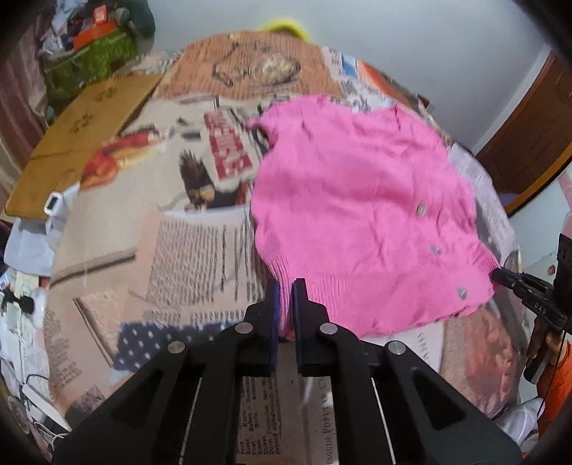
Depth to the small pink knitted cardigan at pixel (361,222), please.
Around 19.5 cm.
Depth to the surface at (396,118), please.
Around 34.6 cm.
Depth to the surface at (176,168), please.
Around 21.7 cm.
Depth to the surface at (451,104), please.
Around 126.4 cm.
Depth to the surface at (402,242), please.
Around 18.9 cm.
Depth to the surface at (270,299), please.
Around 9.8 cm.
